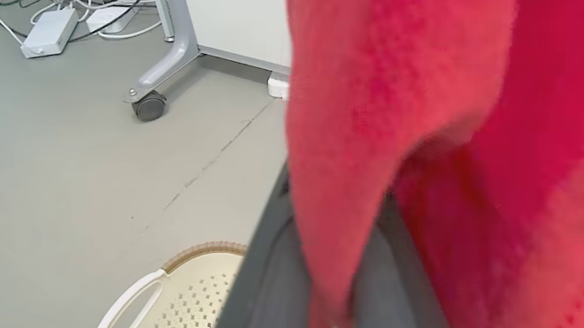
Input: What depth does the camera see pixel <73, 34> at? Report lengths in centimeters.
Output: about 116.8 cm
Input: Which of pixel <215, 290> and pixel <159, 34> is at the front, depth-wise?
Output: pixel <215, 290>
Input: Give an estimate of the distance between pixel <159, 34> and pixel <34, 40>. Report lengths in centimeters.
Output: about 30.6 cm
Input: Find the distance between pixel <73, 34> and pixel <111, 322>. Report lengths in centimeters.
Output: about 97.6 cm
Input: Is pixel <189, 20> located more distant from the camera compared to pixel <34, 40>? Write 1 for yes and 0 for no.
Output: 0
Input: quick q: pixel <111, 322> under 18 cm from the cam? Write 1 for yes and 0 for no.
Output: 0
